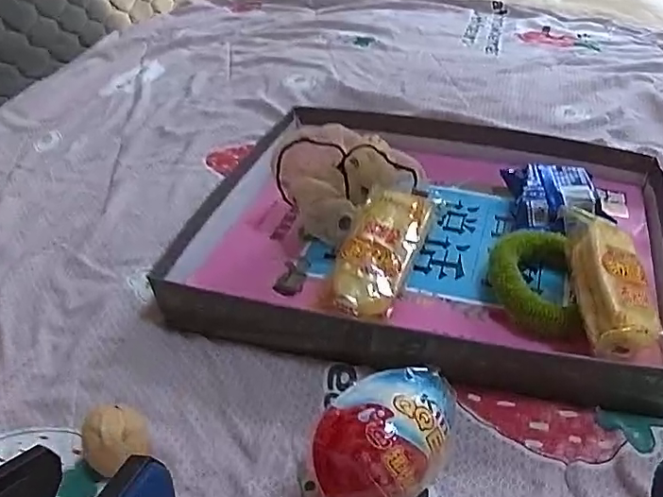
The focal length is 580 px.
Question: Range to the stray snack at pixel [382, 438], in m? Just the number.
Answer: 0.214

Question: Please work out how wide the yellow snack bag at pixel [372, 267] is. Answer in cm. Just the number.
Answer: 3.9

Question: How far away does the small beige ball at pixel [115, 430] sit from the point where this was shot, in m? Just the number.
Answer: 0.234

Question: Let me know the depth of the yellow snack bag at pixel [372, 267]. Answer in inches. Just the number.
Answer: 12.4

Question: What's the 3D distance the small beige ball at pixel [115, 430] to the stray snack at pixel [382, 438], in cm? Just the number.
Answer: 12.6

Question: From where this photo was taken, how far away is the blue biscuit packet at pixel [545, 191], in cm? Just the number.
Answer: 38.6

